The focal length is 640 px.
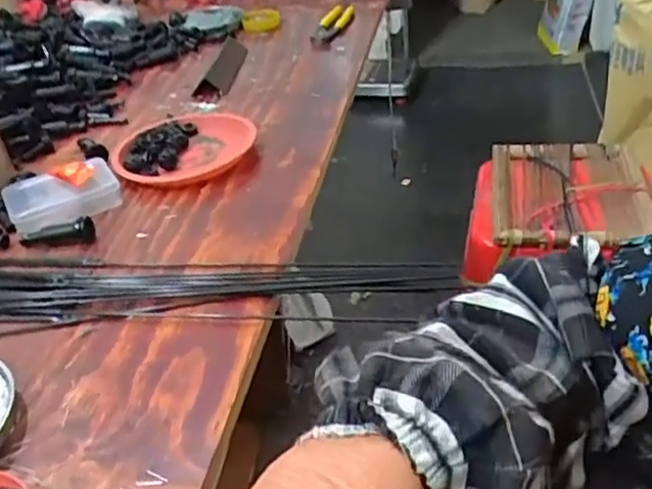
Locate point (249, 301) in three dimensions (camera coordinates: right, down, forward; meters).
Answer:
(-0.059, 0.044, 0.496)

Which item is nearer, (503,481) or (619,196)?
(503,481)

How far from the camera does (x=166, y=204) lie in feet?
2.054

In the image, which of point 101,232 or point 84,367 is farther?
point 101,232

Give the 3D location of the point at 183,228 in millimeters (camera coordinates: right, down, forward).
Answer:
(-131, -15, 587)

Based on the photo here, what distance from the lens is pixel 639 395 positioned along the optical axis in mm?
271

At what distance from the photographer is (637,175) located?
1203mm

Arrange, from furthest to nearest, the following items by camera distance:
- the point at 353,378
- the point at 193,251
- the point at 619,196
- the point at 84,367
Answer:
the point at 619,196
the point at 193,251
the point at 84,367
the point at 353,378

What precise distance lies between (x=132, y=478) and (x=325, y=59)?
719 millimetres

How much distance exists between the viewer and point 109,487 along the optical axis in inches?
14.64

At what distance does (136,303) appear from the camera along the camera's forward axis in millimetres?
506

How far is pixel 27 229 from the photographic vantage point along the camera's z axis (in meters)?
0.606

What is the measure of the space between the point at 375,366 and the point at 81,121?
2.198 feet

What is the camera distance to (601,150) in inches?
44.67

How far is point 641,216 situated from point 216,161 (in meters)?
0.752

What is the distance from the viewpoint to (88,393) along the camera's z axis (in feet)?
1.420

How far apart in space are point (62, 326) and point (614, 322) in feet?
1.293

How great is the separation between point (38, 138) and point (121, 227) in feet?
0.773

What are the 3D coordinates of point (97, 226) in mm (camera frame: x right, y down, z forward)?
(-219, -17, 613)

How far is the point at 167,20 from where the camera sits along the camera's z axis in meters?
1.090

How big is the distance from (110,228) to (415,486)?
18.28 inches

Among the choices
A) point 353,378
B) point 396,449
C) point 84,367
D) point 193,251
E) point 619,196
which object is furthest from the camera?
point 619,196

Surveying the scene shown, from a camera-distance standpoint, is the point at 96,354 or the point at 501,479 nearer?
the point at 501,479
